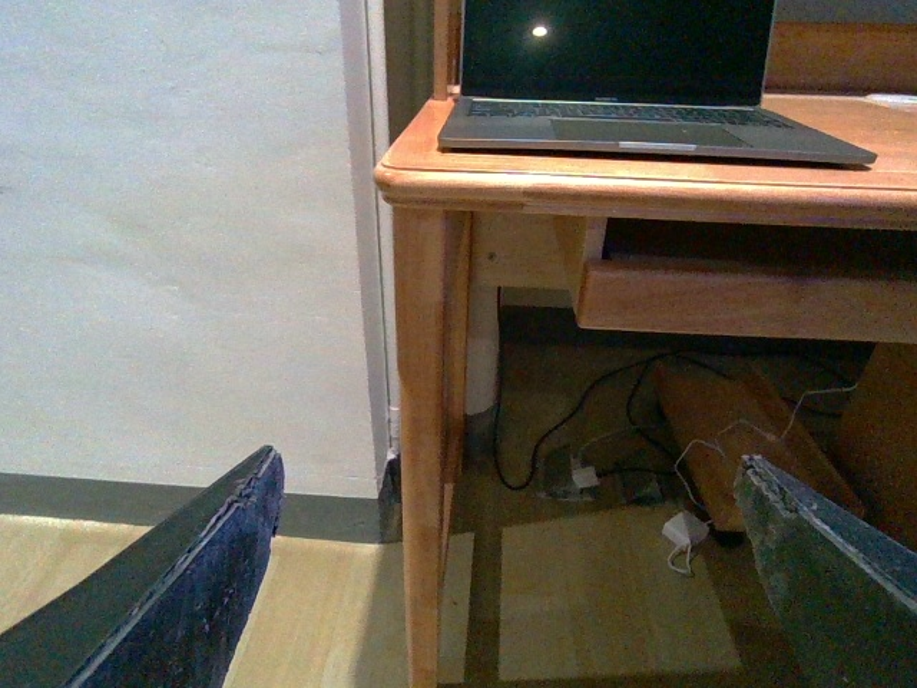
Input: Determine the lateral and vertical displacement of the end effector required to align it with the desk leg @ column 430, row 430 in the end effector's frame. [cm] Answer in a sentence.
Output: To center the desk leg @ column 430, row 430 on the tool axis, the gripper moves 3.2 centimetres to the left and 23.4 centimetres down.
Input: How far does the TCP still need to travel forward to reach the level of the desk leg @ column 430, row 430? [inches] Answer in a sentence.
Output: The along-axis distance from the fingertips to the desk leg @ column 430, row 430 works out to 12.4 inches.
